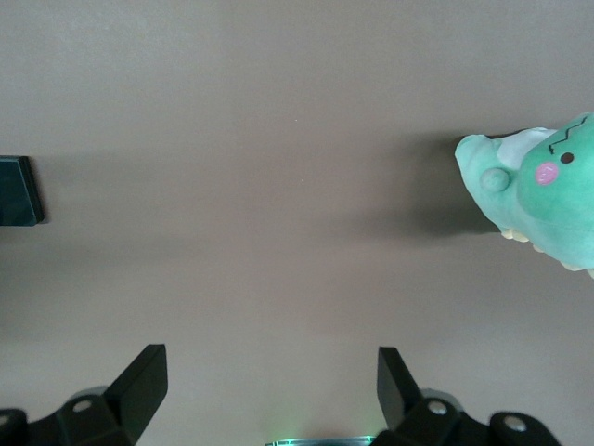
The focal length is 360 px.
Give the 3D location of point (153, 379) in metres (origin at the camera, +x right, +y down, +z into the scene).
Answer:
(-0.056, 0.059, 0.137)

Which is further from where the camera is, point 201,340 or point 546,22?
point 201,340

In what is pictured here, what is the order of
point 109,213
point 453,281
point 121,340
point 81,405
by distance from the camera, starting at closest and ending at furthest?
point 81,405, point 109,213, point 453,281, point 121,340

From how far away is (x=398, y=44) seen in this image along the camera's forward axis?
37.0 centimetres

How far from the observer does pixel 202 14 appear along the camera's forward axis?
35.9cm

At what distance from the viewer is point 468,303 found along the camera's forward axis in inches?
19.54

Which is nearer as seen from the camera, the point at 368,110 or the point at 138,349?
the point at 368,110

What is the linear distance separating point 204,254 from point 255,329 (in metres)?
0.14

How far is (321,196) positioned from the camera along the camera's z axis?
43.5cm

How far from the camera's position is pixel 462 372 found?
1.789ft

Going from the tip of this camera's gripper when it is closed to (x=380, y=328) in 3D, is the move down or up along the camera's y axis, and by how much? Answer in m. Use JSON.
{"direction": "down", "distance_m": 0.089}

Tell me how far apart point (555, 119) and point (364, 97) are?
0.717 feet

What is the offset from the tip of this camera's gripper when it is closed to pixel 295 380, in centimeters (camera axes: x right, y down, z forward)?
(0.5, 18.0, 38.7)

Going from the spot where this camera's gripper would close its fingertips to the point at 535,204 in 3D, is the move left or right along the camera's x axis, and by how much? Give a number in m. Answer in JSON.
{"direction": "right", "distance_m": 0.204}

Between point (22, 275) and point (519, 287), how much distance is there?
2.201 ft

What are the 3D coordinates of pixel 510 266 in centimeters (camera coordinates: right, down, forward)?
(28.0, 5.5, 47.3)

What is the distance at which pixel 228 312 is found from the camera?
1.641 ft

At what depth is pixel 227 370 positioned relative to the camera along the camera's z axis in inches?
21.32

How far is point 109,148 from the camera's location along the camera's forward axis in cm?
41.1

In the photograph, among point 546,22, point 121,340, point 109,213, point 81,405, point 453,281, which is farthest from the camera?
point 121,340

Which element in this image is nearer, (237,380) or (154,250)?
(154,250)

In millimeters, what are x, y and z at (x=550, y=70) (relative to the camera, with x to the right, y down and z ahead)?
(269, -165, 380)

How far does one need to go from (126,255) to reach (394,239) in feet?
1.14

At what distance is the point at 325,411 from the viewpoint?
577 mm

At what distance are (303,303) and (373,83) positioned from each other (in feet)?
0.96

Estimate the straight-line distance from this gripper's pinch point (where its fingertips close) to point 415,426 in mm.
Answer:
80

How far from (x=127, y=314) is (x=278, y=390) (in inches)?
10.01
